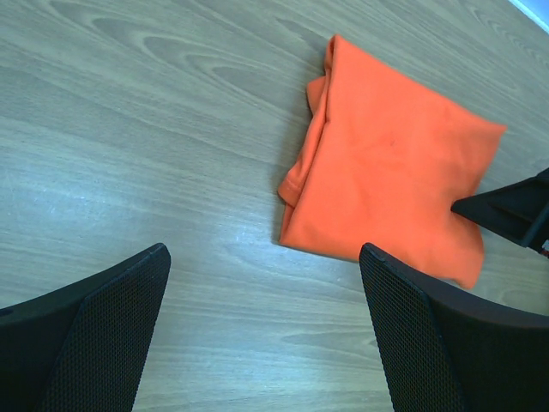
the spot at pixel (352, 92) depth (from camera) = 30.0 cm
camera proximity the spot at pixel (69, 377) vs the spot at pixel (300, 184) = The spot at pixel (69, 377)
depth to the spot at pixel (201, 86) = 27.8 cm
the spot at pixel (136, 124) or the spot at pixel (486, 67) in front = The spot at pixel (136, 124)
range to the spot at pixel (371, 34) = 37.0 cm
